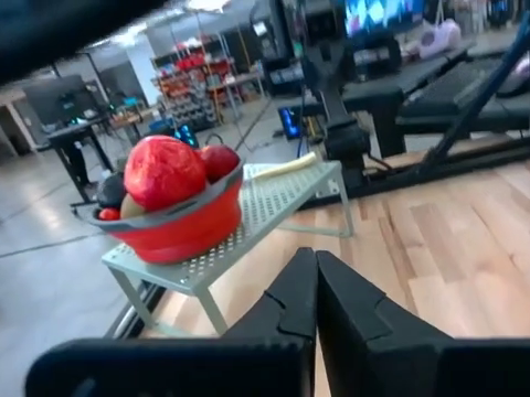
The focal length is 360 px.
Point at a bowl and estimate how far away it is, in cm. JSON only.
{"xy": [173, 215], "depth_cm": 35.5}
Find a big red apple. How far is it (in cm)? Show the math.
Location: (165, 171)
Opposite edges: (123, 186), (200, 154)
Size in the image = √((200 - 123)² + (186 - 154)²) = 83 px
Actual size ≈ 8.3 cm
Depth = focal length · actual size / size in the image = 360 · 8.3 / 83 = 36.0 cm
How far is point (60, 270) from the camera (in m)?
2.99
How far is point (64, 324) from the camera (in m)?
2.25
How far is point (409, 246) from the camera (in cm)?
54.7
